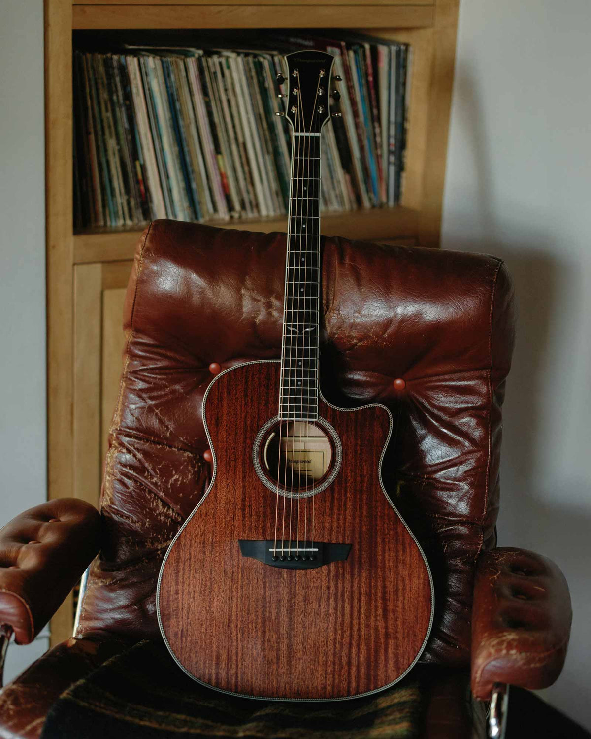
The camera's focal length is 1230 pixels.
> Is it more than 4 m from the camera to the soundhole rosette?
No.
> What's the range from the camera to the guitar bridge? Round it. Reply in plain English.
Approximately 1.8 m.
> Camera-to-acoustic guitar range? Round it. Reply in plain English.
Looks like 1.9 m.
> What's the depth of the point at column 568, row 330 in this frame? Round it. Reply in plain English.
Somewhere near 2.2 m.
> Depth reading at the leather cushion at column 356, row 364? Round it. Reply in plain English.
The leather cushion at column 356, row 364 sits about 2.0 m away.
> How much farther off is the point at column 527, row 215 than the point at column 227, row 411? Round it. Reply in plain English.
Something like 0.4 m.
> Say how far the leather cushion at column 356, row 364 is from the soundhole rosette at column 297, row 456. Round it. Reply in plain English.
Looks like 0.2 m.
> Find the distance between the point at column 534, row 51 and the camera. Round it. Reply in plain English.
It's 2.2 m away.
